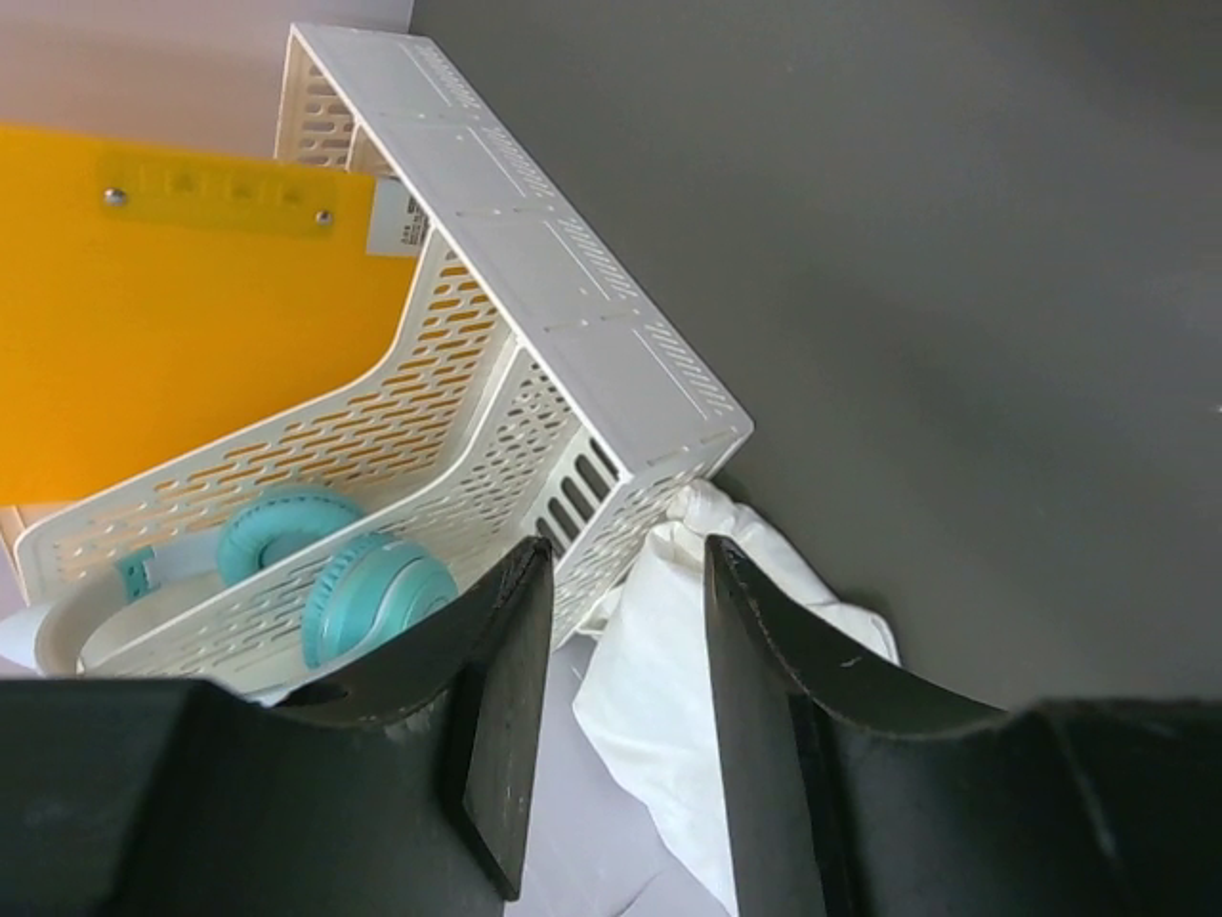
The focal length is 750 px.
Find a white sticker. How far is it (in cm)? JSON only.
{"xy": [396, 220], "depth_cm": 38.6}
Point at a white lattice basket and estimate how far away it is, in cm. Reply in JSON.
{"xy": [537, 400], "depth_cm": 39.2}
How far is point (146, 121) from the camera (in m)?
0.420
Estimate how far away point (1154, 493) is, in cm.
25.4
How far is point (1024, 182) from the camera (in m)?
0.256
